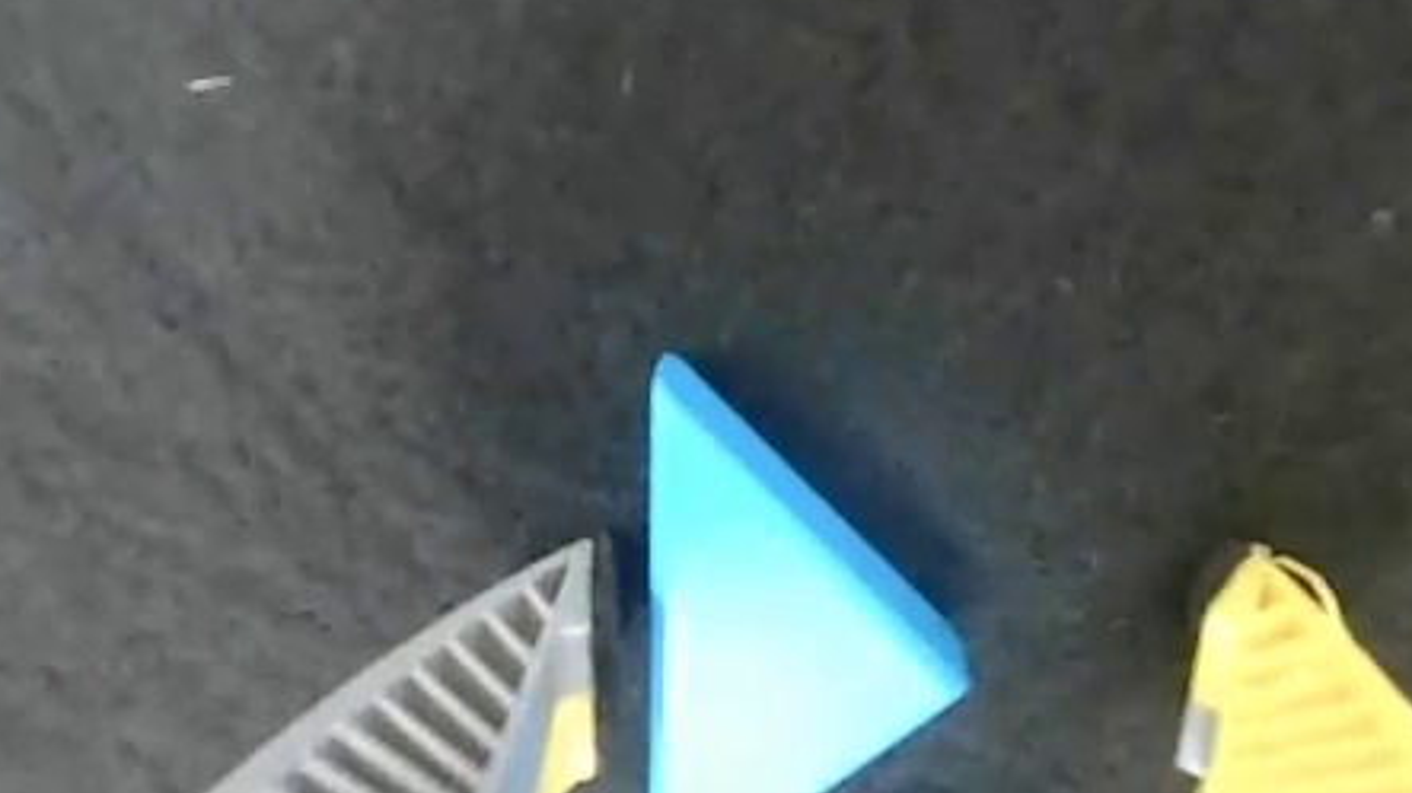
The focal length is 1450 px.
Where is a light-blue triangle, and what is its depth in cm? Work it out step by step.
Position in the image: (763, 641)
Edge pixels: (648, 628), (954, 628)
Span in pixels = 954 − 648 = 306 px
Physical span ≈ 2.4 cm
Distance from the camera = focal length × physical span / span in pixels = 1450 × 2.4 / 306 = 11.4 cm
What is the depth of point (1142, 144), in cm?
10.0
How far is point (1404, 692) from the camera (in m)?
0.116
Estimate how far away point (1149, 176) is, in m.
0.101
